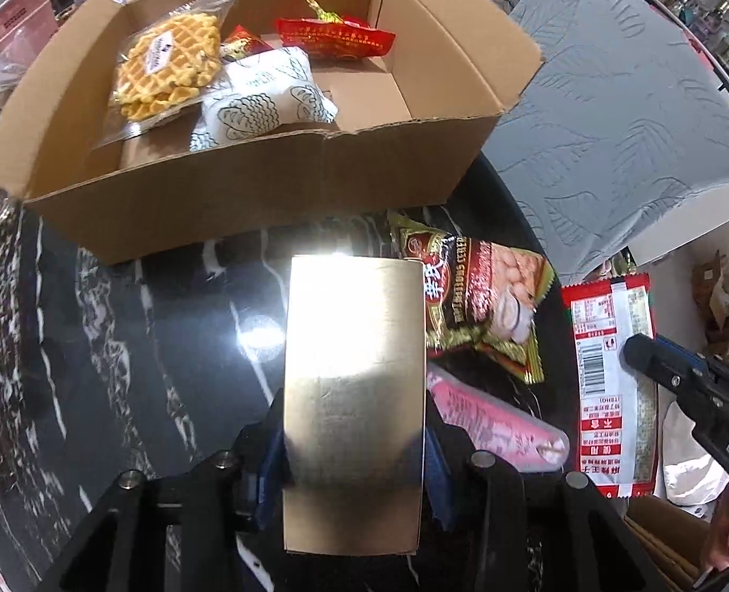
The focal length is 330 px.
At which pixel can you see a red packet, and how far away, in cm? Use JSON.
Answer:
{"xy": [336, 38], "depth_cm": 20.4}

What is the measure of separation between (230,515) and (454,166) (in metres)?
0.181

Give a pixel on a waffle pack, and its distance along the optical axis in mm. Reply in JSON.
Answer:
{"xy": [165, 72], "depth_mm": 143}

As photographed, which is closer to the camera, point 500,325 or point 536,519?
point 536,519

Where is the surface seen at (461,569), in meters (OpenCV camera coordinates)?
(0.065, 0.174, 0.148)

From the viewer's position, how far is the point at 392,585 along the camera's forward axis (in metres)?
0.140

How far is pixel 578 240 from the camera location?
428mm

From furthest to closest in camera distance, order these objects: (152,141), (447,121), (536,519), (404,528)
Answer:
(152,141)
(447,121)
(404,528)
(536,519)

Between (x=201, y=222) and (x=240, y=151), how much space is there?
6.4cm

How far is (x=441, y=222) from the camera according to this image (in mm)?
209

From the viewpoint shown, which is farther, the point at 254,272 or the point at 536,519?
the point at 254,272

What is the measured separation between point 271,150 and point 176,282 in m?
0.107

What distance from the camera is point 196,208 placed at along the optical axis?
142 millimetres

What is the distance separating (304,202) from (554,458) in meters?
0.222

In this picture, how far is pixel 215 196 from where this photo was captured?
0.136 meters

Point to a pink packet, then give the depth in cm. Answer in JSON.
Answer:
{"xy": [496, 432], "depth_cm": 16.7}

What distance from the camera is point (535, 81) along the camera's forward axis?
37.6 cm

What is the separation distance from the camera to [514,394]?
0.607 ft

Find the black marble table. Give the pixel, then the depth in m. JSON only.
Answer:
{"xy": [139, 336], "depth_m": 0.159}

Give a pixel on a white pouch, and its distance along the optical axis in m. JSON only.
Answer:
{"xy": [261, 99], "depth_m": 0.168}

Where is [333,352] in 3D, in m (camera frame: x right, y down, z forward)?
(-0.009, 0.017, 0.097)

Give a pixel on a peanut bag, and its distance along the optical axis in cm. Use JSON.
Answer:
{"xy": [485, 298], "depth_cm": 15.0}

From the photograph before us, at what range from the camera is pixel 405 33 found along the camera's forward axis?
0.194 m
